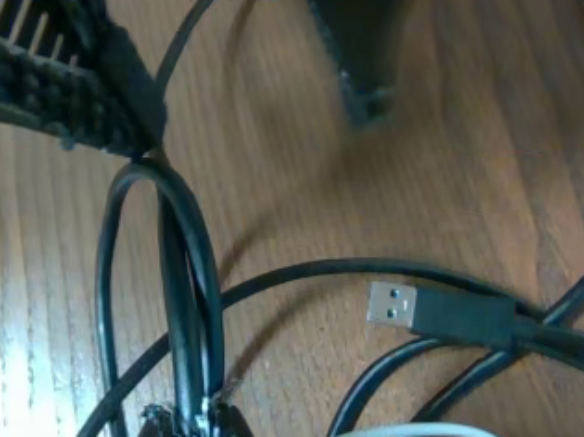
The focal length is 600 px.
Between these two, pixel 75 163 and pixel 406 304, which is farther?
pixel 75 163

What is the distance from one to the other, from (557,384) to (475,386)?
0.95 inches

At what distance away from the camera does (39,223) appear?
213mm

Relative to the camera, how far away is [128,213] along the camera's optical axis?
0.21 m

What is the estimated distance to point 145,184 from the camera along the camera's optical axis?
8.58 inches

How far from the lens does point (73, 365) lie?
19.7 centimetres

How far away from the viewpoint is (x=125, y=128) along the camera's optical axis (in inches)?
4.97

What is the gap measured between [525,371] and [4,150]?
0.20 m

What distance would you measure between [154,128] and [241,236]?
0.09m

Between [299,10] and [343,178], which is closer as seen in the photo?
[343,178]

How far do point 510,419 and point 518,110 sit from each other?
105mm

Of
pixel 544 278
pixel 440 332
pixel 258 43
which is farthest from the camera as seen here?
pixel 258 43

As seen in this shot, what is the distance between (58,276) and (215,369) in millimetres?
134

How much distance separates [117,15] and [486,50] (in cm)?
14.3

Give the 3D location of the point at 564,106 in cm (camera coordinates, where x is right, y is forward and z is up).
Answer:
(9.2, 23.0, 3.9)

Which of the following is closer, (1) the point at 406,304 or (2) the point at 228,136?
(1) the point at 406,304

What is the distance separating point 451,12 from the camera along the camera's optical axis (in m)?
0.24

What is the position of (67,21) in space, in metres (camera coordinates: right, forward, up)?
(-0.044, 0.113, 0.039)

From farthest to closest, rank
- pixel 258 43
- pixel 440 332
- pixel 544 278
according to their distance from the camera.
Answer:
1. pixel 258 43
2. pixel 544 278
3. pixel 440 332

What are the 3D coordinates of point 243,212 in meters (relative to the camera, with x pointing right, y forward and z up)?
(-0.018, 0.216, 0.002)

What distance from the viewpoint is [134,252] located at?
0.690 ft

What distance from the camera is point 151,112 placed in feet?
0.43

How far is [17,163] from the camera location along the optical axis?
0.726 ft
